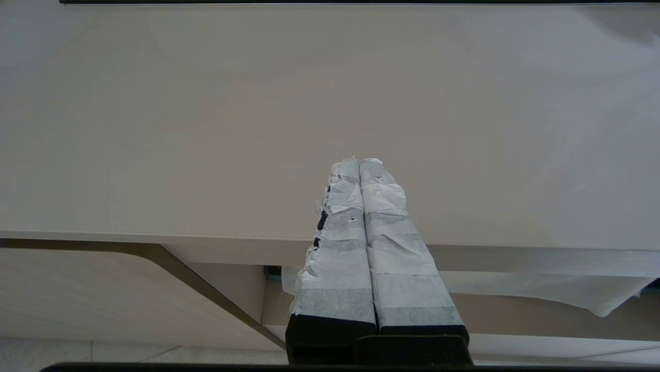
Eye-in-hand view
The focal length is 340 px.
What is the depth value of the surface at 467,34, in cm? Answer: Roughly 34.8 cm
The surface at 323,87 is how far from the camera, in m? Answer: Roughly 0.310 m
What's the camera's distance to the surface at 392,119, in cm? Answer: Roughly 28.9 cm
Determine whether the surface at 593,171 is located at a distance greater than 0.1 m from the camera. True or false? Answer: True
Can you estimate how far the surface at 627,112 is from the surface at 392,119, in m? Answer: Roughly 0.206 m
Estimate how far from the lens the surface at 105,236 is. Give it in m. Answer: Roughly 0.240 m
